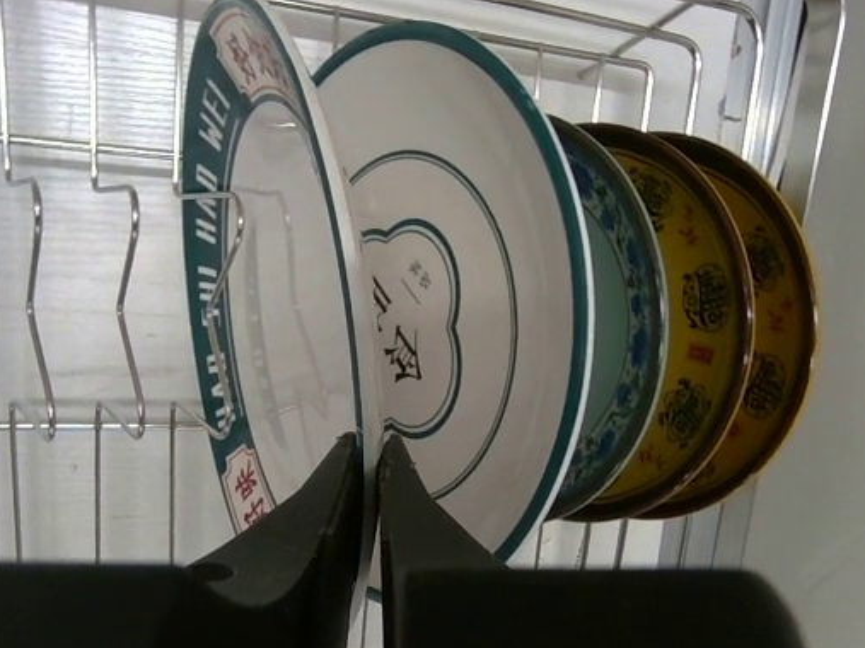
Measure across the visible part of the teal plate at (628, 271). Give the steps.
Real size ~ 10.3 cm
Opposite edges: (608, 485), (609, 154)
Size in pixels = sqrt((609 - 608)**2 + (485 - 154)**2) = 331 px
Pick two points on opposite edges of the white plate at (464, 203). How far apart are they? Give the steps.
Real size ~ 14.2 cm
Opposite edges: (424, 23), (527, 537)
Size in pixels = sqrt((527 - 424)**2 + (537 - 23)**2) = 524 px
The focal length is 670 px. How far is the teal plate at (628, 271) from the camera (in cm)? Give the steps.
Distance from the camera = focal length * real size / size in pixels = 670 * 10.3 / 331 = 20.8 cm
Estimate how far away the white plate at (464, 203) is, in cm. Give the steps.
Distance from the camera = focal length * real size / size in pixels = 670 * 14.2 / 524 = 18.2 cm
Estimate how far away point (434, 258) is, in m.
0.207
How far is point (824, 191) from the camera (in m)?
0.408
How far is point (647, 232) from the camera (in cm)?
19.4
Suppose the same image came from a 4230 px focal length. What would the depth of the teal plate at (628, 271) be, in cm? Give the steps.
Distance from the camera = focal length * real size / size in pixels = 4230 * 10.3 / 331 = 131.6 cm
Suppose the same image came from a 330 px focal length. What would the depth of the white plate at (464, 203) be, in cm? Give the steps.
Distance from the camera = focal length * real size / size in pixels = 330 * 14.2 / 524 = 8.9 cm
